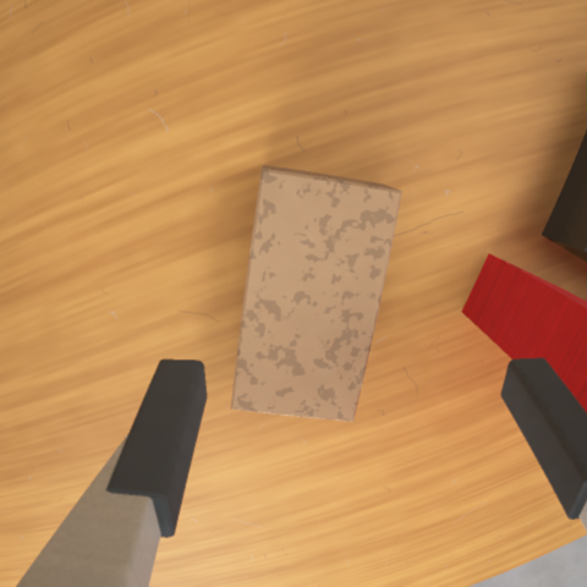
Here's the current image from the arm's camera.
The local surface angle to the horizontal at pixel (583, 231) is 90°.
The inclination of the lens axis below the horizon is 73°.
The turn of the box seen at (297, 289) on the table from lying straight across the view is 81°.
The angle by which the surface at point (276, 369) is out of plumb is 90°.
